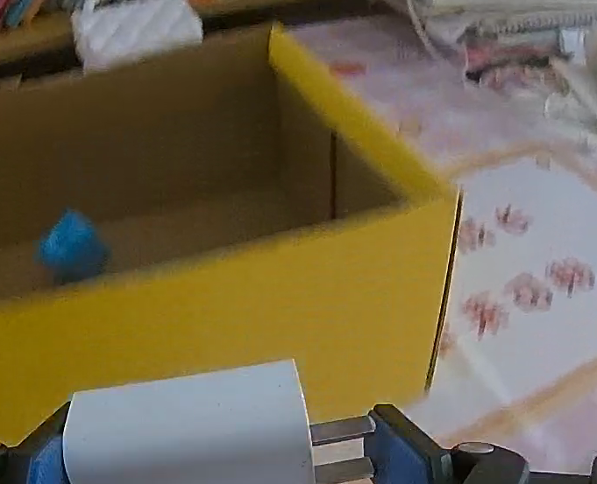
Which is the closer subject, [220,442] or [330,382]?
[220,442]

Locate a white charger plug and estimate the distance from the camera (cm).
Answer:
(194, 464), 10.5 cm

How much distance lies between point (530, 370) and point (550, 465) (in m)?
0.060

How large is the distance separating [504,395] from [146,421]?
0.257 m

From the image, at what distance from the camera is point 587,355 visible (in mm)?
341

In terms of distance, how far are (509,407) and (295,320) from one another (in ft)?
0.449

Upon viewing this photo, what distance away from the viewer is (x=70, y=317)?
0.693 feet

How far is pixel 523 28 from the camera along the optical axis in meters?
0.650

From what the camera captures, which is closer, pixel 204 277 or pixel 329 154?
pixel 204 277

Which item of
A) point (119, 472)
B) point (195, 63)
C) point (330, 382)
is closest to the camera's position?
point (119, 472)

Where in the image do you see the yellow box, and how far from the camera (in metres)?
(163, 337), 0.232 metres

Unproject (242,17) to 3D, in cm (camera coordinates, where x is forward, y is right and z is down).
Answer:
(76.5, -6.4, -27.4)

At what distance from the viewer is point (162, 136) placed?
0.423 meters

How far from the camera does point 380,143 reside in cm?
29.8

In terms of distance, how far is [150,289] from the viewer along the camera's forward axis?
0.217 m

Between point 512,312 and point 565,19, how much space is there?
432 mm

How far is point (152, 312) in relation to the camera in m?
0.223

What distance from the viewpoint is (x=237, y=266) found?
0.739ft

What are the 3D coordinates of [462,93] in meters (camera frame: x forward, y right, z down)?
(0.603, 0.158, -0.142)
